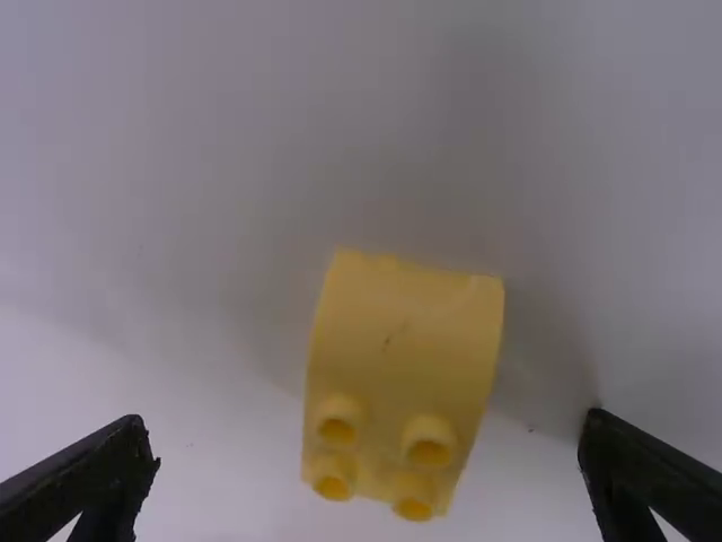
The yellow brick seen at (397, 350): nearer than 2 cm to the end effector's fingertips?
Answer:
No
